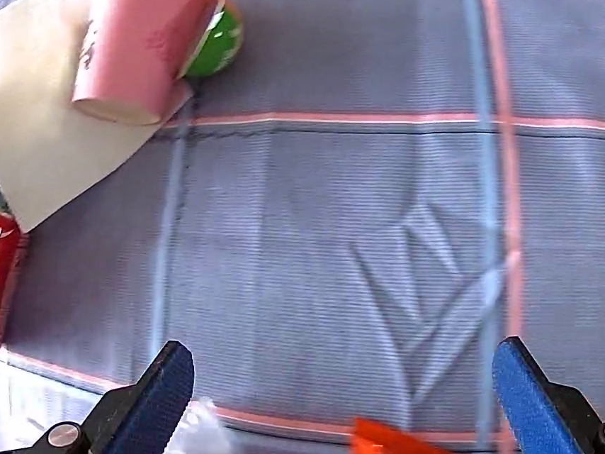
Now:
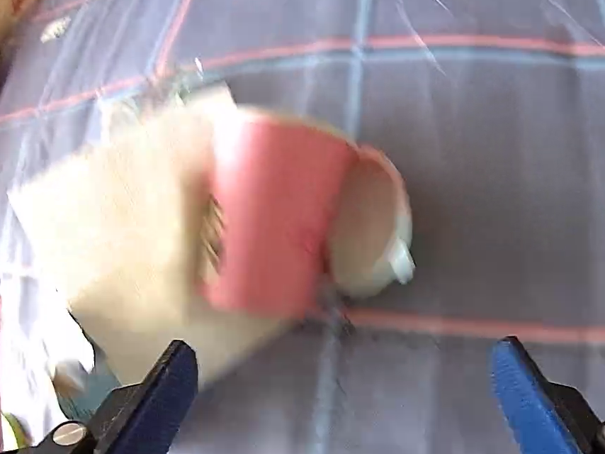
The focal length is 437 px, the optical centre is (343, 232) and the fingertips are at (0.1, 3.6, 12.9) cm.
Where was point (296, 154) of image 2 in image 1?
out of view
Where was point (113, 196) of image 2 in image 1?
[14, 44]
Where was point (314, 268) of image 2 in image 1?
[167, 71]
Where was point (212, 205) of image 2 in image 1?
[87, 26]
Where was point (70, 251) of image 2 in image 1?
out of view
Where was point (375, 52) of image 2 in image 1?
out of view
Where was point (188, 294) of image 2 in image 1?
[65, 114]
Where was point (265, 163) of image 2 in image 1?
out of view
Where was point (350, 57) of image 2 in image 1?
out of view
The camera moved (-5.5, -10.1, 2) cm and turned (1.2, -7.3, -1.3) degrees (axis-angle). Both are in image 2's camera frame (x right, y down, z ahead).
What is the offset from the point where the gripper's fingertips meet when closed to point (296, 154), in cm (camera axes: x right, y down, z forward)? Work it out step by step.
Same point in image 1: out of view, so can't triangulate
Depth by eye ≈ 17.9 cm
Right of the camera = (x − centre x) × depth / focal length = (296 − 343) × 17.9 / 437 = -1.9 cm
Down from the camera = (y − centre y) × depth / focal length = (154 − 232) × 17.9 / 437 = -3.2 cm
From the fingertips = (right, down, depth) − fingertips = (-1.9, -3.2, 17.9) − (0.1, 3.6, 12.9) = (-2.0, -6.8, 5.0) cm
If I closed now, would that point be between the fingertips? no
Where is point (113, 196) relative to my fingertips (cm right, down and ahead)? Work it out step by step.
Same point in image 1: (14, 44)
Lens distortion: too large to triangulate
Depth by eye ≈ 20.6 cm
Right of the camera ≈ -12.1 cm
Down from the camera ≈ -1.9 cm
From the fingertips = (right, down, depth) − fingertips = (-12.1, -1.9, 20.6) − (0.1, 3.6, 12.9) = (-12.2, -5.5, 7.7) cm
If I closed now, would that point be between the fingertips? no
